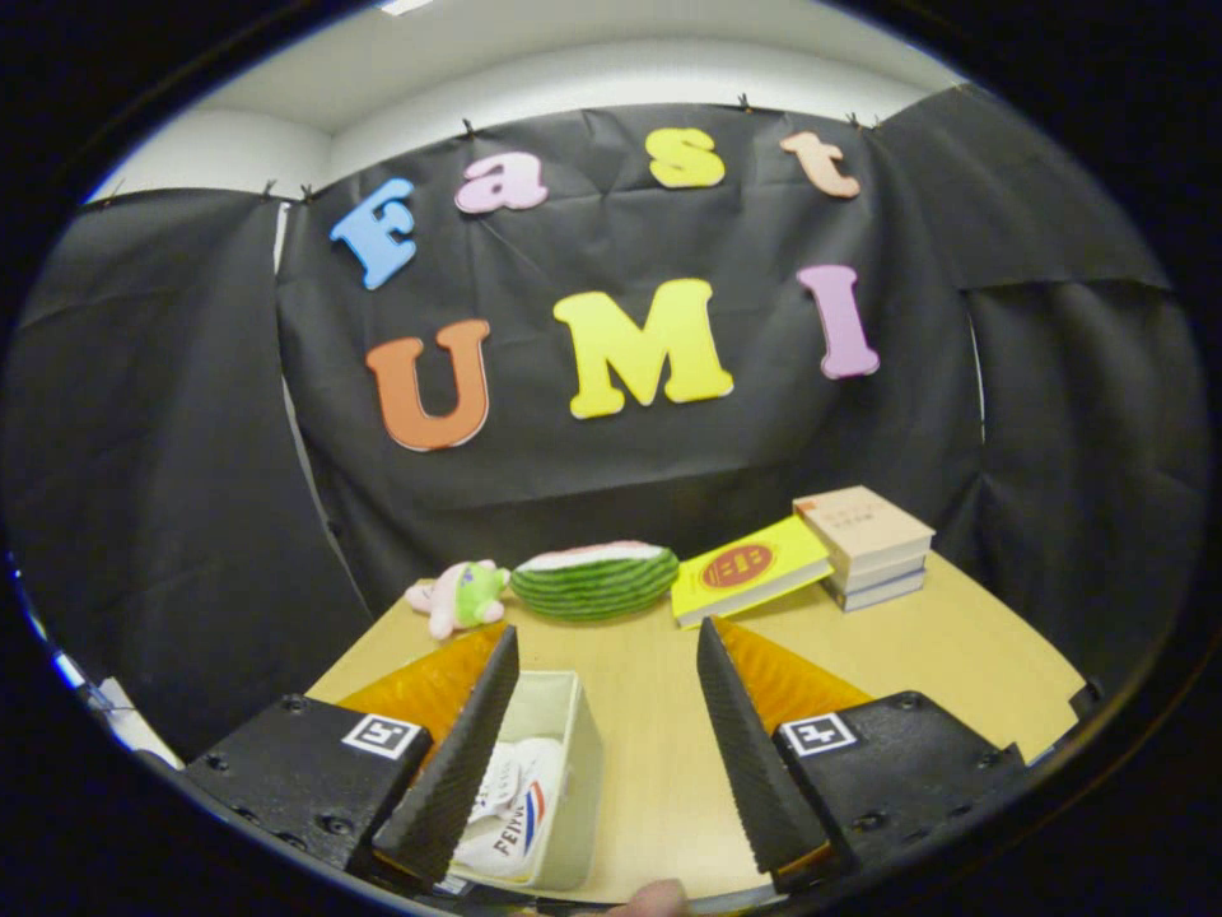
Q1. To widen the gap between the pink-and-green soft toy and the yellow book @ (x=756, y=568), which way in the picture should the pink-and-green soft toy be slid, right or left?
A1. Left

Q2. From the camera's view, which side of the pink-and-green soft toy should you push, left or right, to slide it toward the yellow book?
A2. Left

